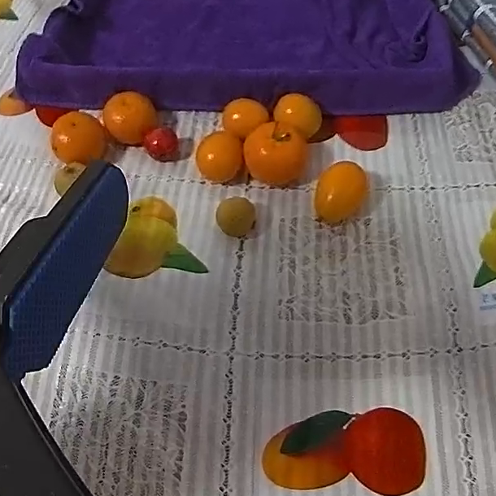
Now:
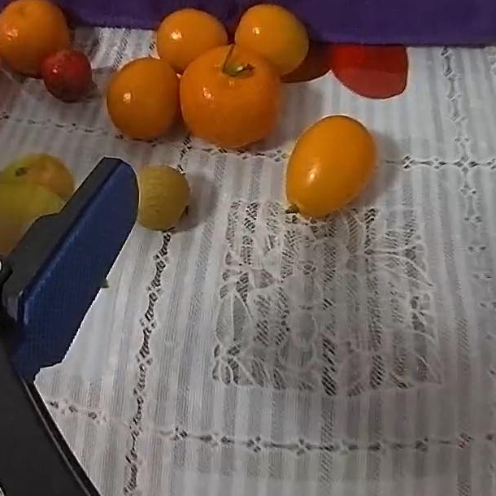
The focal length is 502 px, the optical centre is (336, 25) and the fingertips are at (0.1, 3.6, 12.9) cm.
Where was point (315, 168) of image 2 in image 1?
[331, 194]
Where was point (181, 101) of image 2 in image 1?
[245, 157]
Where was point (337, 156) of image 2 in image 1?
[344, 186]
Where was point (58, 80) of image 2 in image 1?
[157, 148]
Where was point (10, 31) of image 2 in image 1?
[118, 116]
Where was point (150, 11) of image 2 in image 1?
[215, 100]
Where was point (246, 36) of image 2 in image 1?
[282, 115]
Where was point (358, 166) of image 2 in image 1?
[358, 192]
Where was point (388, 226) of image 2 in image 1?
[379, 227]
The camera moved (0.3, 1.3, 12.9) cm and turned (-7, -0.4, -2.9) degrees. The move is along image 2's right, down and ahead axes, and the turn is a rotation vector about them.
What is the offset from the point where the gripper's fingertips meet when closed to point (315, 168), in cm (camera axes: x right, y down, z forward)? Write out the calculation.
In image 1: (331, 194)
Lens distortion: too large to triangulate
Depth by eye ≈ 17.8 cm
Right of the camera = (x - centre x) · depth / focal length = (315 - 336) · 17.8 / 502 = -0.7 cm
Down from the camera = (y - centre y) · depth / focal length = (168 - 25) · 17.8 / 502 = 5.1 cm
From the fingertips = (right, down, depth) - fingertips = (-0.7, 5.1, 17.8) - (0.1, 3.6, 12.9) = (-0.8, 1.5, 4.9) cm
Between the fingers? no
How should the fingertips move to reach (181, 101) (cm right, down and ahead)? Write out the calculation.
In image 1: (245, 157)
Lens distortion: small
Corrected for the turn = (245, 157) rotated by (7, 0.4, 2.9) degrees = (246, 89)
Parallax in x = 246 - 181 = 65 px
Pixels from centre = 246 - 336 = -90 px
Depth = (focal length · move right - pixels from centre · move ahead) / parallax = (502 · 0.3 - (-90) · 12.9) / 65 = (150.6 - (-1161)) / 65 = 1311.6 / 65 = 20.2 cm
Right of the camera ≈ -6.5 cm
Down from the camera ≈ 3.2 cm
From the fingertips = (right, down, depth) - fingertips = (-6.5, 3.2, 20.2) - (0.1, 3.6, 12.9) = (-6.6, -0.4, 7.3) cm
Between the fingers? no
